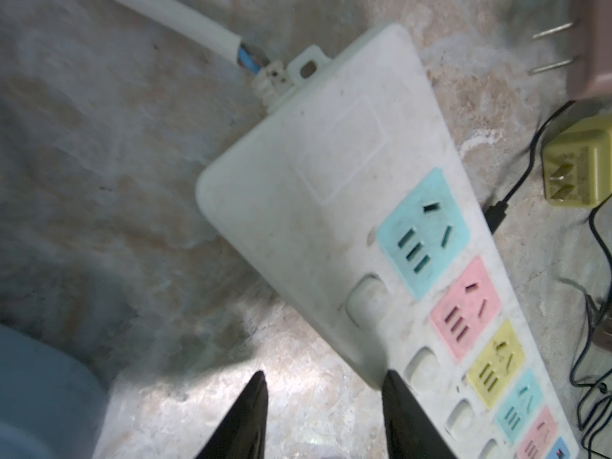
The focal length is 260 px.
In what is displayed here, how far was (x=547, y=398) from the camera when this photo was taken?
144mm

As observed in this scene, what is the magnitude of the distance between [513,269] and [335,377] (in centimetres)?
13.9

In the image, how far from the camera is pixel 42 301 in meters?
0.081

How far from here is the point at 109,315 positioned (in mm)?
87

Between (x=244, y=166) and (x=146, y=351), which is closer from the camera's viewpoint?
(x=244, y=166)

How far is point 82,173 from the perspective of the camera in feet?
0.263

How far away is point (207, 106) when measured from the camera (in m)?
0.088

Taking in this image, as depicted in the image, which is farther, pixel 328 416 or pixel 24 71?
pixel 328 416

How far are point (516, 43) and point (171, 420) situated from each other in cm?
23.4

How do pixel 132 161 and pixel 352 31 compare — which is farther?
pixel 352 31

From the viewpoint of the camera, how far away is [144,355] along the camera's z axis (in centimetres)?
9.2

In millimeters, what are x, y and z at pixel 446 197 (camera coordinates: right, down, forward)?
(52, -11, 92)

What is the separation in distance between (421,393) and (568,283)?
0.617 ft

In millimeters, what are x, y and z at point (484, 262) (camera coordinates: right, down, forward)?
(77, 13, 104)

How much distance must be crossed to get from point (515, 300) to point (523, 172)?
3.26 inches

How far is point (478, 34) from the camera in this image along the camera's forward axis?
12.5 centimetres

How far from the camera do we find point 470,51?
0.410ft
